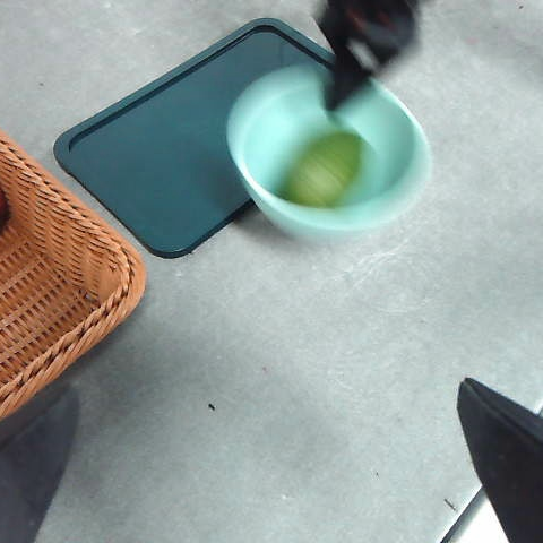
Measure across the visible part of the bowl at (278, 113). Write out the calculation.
Real size ≈ 12.5 cm
Edge pixels: (245, 184), (410, 112)
Size in the image = √((410 − 245)² + (184 − 112)²) = 180 px
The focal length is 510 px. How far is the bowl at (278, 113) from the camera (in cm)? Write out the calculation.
Distance from the camera = focal length × real size / size in the image = 510 × 12.5 / 180 = 35.4 cm
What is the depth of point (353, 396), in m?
0.347
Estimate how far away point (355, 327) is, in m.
0.373
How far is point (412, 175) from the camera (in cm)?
33.8
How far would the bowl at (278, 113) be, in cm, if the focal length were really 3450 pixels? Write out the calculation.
Distance from the camera = focal length × real size / size in the image = 3450 × 12.5 / 180 = 239.6 cm
